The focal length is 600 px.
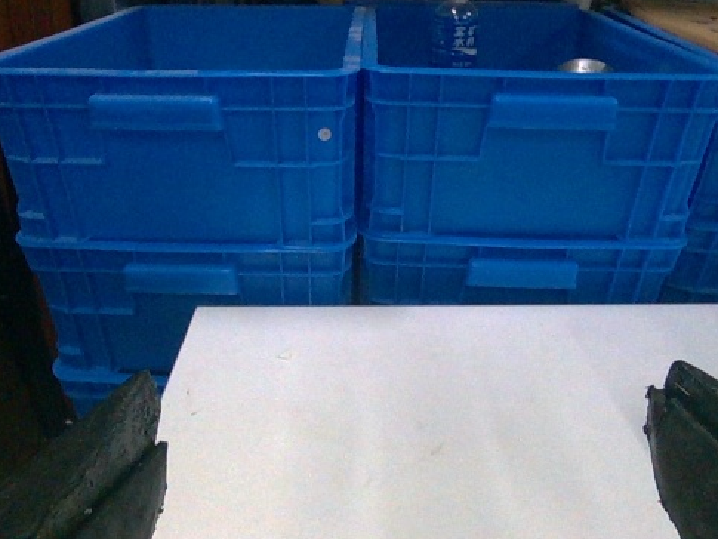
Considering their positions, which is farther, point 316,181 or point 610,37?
point 610,37

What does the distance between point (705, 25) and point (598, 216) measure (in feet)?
1.238

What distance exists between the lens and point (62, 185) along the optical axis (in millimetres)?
506

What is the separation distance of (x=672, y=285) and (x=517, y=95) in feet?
0.977

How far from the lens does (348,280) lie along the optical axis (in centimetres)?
57.8

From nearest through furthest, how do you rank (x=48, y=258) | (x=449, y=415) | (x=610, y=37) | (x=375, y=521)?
(x=375, y=521), (x=449, y=415), (x=48, y=258), (x=610, y=37)

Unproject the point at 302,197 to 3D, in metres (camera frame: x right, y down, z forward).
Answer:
(-0.048, -0.061, 0.511)

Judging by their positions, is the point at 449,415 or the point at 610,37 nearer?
the point at 449,415

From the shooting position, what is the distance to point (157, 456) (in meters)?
0.098

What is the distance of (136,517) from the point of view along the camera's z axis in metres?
0.090

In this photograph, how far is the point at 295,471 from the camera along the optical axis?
390 mm

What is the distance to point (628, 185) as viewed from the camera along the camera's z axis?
534mm

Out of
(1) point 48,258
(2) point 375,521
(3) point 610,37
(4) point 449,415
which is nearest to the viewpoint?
(2) point 375,521

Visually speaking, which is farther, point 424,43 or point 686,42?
point 424,43

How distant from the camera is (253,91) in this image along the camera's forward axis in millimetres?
461

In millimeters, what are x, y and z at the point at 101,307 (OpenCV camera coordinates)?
(-245, 36, 569)

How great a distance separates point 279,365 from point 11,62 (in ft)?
1.104

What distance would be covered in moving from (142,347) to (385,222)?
0.884ft

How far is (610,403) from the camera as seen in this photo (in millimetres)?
448

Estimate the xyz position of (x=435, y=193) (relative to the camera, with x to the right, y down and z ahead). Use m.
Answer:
(0.068, -0.068, 0.538)

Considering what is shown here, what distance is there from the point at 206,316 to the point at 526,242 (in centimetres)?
29.9

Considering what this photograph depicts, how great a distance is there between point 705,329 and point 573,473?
0.763 ft

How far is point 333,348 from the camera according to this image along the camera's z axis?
0.500 meters
